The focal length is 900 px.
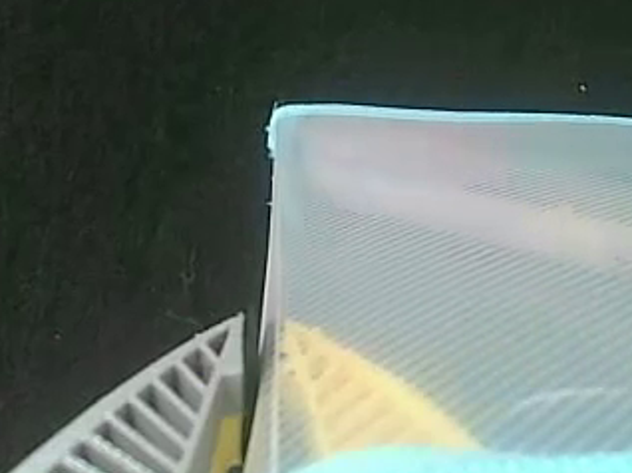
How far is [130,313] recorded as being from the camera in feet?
1.106

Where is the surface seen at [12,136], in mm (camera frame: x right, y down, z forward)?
(-115, -38, 346)

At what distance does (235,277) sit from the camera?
33.7cm

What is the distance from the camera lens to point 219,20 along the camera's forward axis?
34.9cm

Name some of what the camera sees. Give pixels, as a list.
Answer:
- pouch (587, 328)

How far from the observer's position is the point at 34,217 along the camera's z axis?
343 millimetres

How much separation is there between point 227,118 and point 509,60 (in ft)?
0.360

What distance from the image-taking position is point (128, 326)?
336 mm

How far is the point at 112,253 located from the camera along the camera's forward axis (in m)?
0.341

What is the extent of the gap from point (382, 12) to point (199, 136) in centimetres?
8.5

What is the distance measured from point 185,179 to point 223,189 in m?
0.015

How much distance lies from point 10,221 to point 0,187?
0.044 feet

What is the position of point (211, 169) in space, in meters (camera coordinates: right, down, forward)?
(-0.040, -0.025, 0.343)

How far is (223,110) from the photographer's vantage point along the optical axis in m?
0.346

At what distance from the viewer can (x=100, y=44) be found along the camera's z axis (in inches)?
13.76
